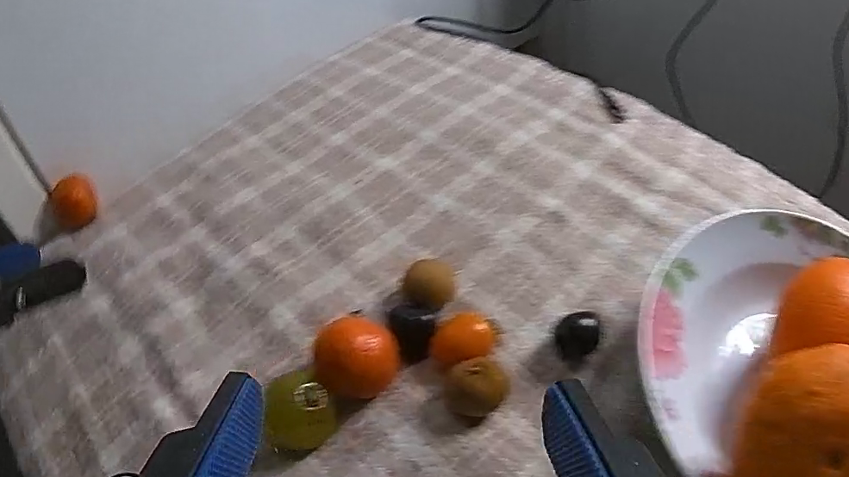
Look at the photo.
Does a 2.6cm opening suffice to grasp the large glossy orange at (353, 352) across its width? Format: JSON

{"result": false}

